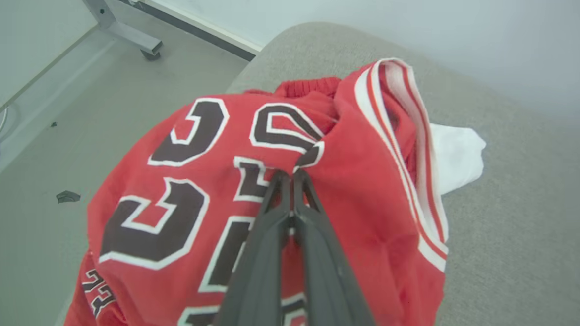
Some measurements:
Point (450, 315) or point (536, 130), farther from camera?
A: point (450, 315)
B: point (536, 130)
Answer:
B
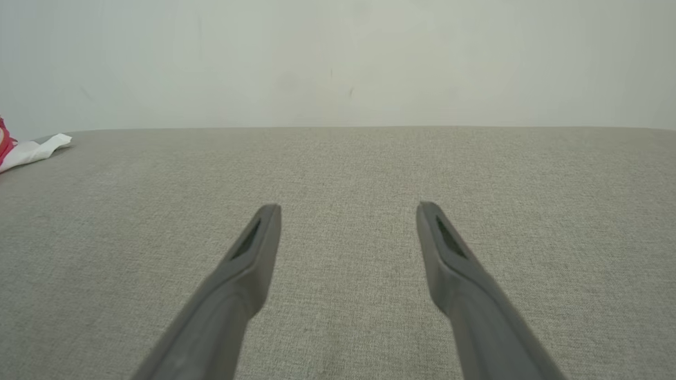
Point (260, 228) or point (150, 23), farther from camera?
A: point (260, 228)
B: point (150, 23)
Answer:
B
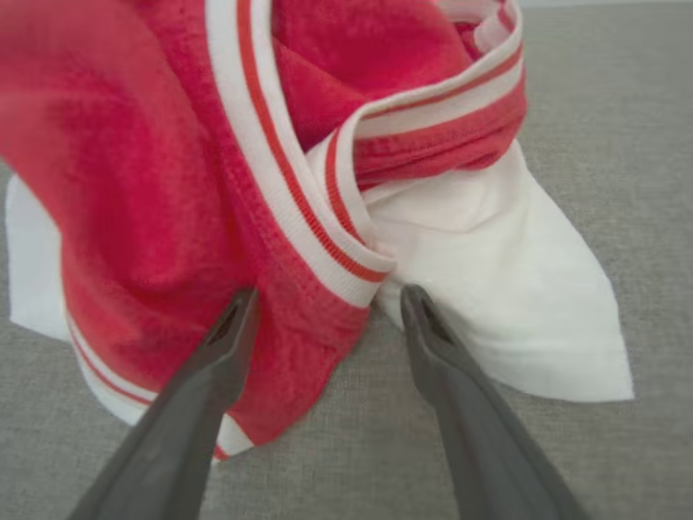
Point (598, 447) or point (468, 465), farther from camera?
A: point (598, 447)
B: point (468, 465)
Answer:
A
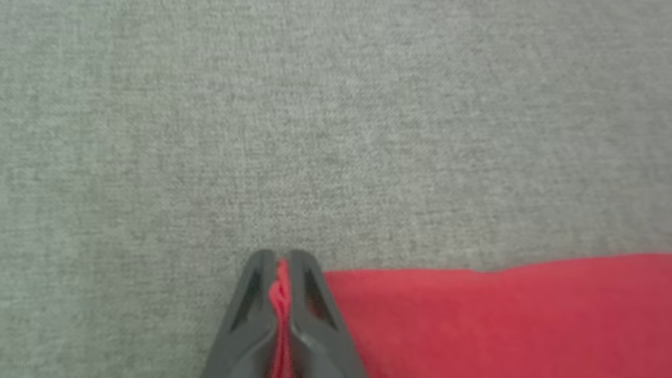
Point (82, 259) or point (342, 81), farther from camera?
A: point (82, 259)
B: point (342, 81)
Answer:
B
